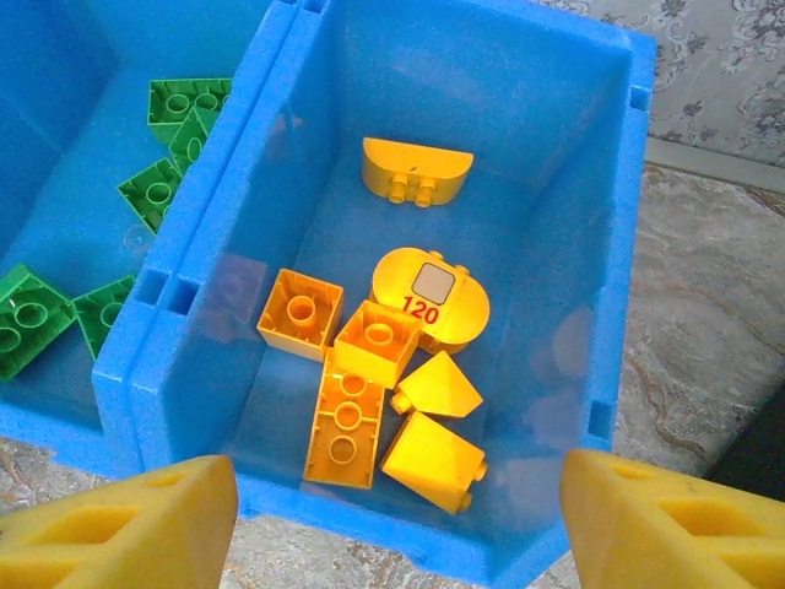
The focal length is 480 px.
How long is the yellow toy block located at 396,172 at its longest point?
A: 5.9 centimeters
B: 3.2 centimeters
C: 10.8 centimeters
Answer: A: 5.9 centimeters
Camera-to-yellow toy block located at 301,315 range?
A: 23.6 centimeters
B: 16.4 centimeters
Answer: A: 23.6 centimeters
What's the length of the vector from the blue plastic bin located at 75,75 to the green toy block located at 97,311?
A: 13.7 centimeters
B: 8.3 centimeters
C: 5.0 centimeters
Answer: A: 13.7 centimeters
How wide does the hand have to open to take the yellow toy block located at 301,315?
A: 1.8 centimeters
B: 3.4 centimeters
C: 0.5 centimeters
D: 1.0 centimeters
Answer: B: 3.4 centimeters
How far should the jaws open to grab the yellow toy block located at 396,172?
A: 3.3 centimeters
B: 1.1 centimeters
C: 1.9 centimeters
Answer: A: 3.3 centimeters
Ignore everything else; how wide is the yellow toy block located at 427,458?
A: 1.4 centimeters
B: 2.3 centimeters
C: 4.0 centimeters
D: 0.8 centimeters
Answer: C: 4.0 centimeters
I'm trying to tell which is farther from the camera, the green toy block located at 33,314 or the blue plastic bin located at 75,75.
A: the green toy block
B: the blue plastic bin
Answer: B: the blue plastic bin
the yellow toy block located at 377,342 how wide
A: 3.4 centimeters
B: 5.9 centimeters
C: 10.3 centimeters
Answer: A: 3.4 centimeters
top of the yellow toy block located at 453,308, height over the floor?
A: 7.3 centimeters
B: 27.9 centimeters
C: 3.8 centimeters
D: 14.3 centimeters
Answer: C: 3.8 centimeters
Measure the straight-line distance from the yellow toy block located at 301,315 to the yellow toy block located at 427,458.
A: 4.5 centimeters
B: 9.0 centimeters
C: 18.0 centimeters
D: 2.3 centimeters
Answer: B: 9.0 centimeters
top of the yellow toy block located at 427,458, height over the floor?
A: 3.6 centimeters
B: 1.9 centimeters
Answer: A: 3.6 centimeters
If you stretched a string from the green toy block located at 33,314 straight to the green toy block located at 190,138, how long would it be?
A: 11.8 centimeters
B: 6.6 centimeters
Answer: A: 11.8 centimeters
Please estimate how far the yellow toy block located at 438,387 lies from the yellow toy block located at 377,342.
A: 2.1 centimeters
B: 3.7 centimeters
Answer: B: 3.7 centimeters
